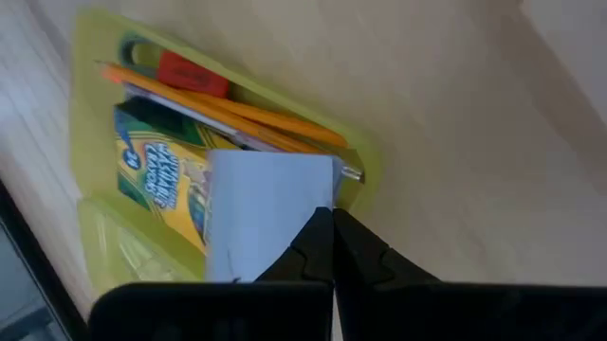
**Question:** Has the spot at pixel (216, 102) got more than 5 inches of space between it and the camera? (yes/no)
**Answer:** yes

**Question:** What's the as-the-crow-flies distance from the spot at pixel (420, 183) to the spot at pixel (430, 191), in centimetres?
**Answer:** roughly 0.6 centimetres

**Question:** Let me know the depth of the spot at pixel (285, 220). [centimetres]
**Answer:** Around 12.0 centimetres.

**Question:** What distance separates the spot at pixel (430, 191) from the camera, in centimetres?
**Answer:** Looks like 15.6 centimetres.

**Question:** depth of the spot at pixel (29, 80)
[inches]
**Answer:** Roughly 12.3 inches from the viewpoint.

